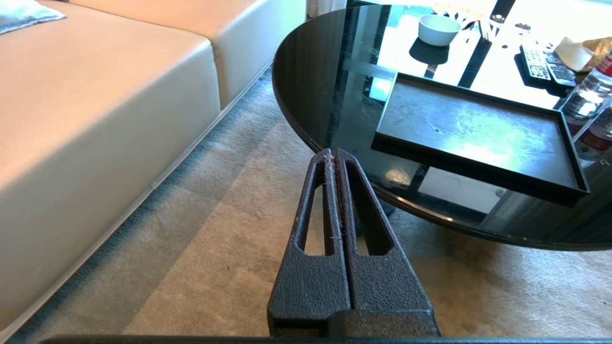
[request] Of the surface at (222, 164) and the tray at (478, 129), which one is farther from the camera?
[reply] surface at (222, 164)
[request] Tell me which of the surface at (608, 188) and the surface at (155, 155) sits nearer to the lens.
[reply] surface at (608, 188)
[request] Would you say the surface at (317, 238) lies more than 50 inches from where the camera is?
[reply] No.
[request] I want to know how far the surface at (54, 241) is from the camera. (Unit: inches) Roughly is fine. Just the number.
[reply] 24
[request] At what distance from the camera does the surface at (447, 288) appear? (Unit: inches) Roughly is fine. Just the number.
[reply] 34
